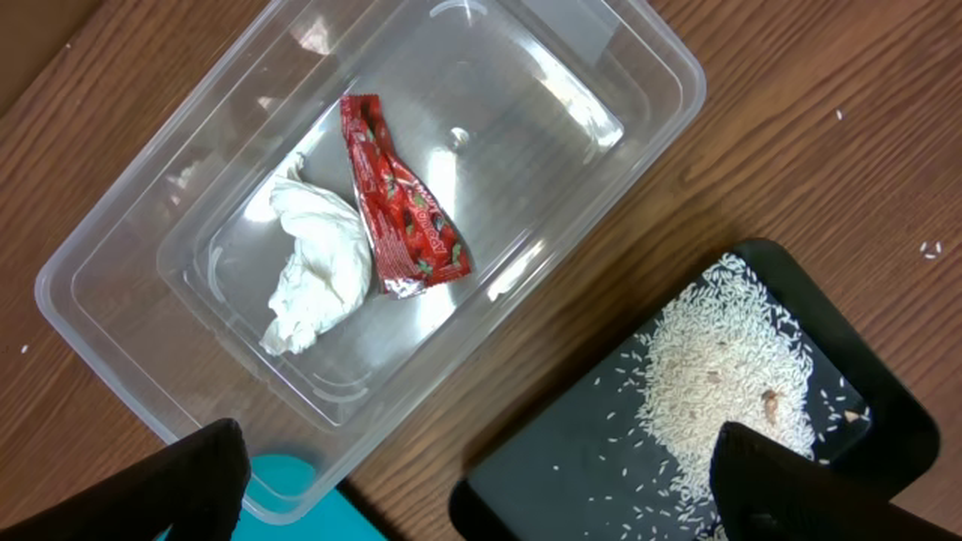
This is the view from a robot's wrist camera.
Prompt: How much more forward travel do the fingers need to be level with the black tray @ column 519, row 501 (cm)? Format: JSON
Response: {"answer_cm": 18.0}

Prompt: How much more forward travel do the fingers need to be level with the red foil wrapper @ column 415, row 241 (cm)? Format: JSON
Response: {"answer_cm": 22.1}

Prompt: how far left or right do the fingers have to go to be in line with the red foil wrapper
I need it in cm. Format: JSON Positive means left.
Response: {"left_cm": 4.1}

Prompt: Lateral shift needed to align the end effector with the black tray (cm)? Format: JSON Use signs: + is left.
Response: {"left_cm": -3.0}

